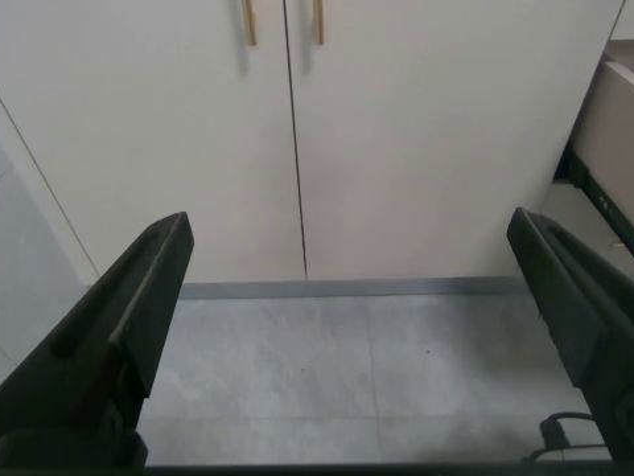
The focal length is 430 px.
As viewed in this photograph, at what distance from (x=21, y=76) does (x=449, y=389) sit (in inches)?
33.34

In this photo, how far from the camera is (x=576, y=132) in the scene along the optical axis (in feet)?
2.138

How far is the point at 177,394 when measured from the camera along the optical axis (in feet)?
2.707

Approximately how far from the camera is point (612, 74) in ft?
1.842

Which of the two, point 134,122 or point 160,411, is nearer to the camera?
point 134,122

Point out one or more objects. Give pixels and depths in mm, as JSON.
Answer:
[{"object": "cabinet doors", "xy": [295, 132], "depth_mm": 628}]

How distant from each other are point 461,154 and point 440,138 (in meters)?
0.048

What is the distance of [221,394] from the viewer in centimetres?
82.4

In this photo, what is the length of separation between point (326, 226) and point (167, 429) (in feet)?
1.542

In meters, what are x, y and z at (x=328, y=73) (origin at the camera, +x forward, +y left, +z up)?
(0.565, -0.014, 0.216)

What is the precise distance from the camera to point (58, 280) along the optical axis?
761 mm

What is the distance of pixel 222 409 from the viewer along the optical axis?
2.636ft

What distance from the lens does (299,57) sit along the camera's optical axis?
550mm

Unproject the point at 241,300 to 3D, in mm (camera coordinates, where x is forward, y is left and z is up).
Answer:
(1001, 178, -146)

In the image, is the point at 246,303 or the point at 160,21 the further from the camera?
the point at 246,303

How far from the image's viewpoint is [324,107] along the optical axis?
599 millimetres

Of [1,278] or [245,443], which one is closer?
[1,278]

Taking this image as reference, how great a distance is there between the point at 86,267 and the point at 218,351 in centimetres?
30.6
